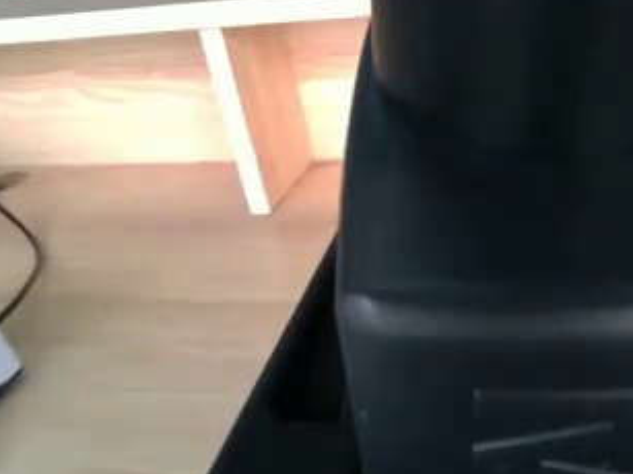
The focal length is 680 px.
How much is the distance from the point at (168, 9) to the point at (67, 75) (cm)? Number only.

23.9

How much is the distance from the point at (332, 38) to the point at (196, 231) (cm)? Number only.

19.0

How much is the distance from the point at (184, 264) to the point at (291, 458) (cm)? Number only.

45.8

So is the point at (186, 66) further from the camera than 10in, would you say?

yes

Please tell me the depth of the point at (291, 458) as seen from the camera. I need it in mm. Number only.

77

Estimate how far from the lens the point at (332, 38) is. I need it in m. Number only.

0.547

